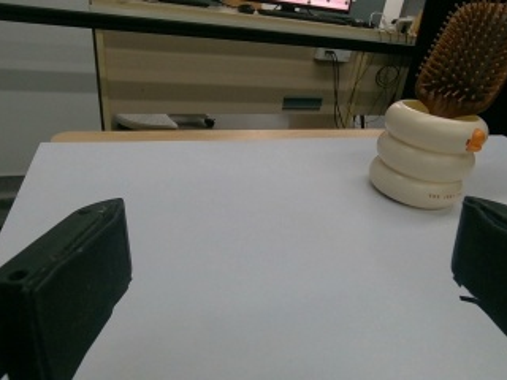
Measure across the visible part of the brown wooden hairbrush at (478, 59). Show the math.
Physical size ≈ 8.0 cm
Edge pixels: (438, 37), (506, 75)
Size in pixels = √((506 − 438)² + (75 − 37)²) = 78 px
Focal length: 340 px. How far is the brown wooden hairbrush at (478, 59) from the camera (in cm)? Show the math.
Distance = focal length × physical size ÷ size in pixels = 340 × 8.0 ÷ 78 = 34.9 cm
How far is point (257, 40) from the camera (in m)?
1.139
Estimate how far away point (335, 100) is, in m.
1.703
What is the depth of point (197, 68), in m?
1.419
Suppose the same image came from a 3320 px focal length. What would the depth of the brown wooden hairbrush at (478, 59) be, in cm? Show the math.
Distance = focal length × physical size ÷ size in pixels = 3320 × 8.0 ÷ 78 = 340.5 cm
